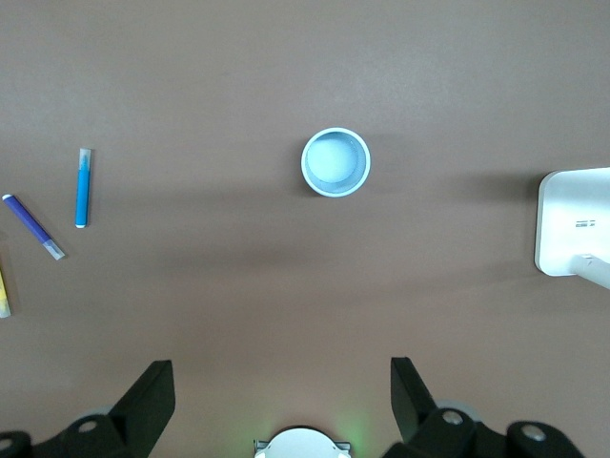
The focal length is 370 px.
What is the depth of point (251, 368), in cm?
67.8
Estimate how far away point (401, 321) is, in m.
0.64
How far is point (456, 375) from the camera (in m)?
0.66
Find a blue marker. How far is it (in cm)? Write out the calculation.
Pixel: (86, 153)
Edge pixels: (81, 227), (85, 149)
Size in pixels = √((85 - 81)² + (227 - 149)²) = 78 px
True size ≈ 12.9 cm
Depth = focal length · true size / size in pixels = 370 · 12.9 / 78 = 61.2 cm
